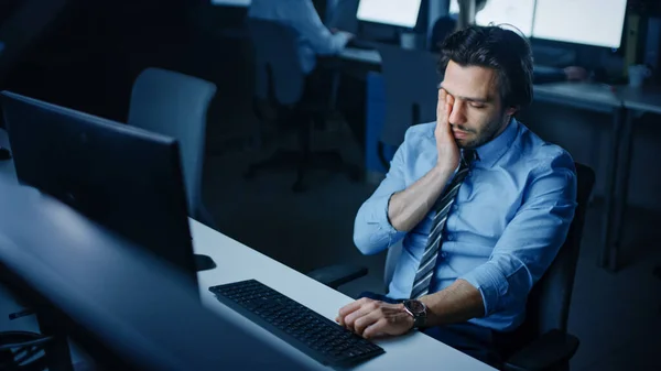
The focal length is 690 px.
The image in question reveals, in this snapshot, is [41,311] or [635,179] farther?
[635,179]

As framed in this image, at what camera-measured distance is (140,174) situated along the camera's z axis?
3.36ft

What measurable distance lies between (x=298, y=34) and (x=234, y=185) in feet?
3.42

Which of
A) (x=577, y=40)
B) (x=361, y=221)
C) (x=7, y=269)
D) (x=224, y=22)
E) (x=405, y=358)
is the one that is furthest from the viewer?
(x=224, y=22)

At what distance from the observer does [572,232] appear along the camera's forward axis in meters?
1.43

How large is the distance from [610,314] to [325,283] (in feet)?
5.42

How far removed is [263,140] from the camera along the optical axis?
5266 mm

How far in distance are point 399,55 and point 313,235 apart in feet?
3.42

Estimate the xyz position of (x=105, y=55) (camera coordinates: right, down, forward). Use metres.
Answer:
(-1.31, -0.75, 3.98)

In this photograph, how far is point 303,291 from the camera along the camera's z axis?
4.58ft

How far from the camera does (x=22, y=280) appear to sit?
50.9 inches

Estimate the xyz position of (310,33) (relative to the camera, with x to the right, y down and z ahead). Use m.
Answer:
(-0.12, -0.89, 4.04)

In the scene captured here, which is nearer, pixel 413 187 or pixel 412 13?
pixel 413 187

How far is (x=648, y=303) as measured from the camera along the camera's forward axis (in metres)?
2.80

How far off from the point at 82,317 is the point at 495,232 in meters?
0.91

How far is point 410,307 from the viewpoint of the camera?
129cm

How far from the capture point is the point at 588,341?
8.23 feet

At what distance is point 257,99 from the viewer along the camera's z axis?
4375mm

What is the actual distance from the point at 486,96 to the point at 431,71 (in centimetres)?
147

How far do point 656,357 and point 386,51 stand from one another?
1.67m

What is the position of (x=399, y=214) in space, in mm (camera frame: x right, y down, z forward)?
(159, 66, 1593)

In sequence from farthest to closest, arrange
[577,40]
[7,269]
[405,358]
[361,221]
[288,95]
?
[288,95], [577,40], [361,221], [7,269], [405,358]
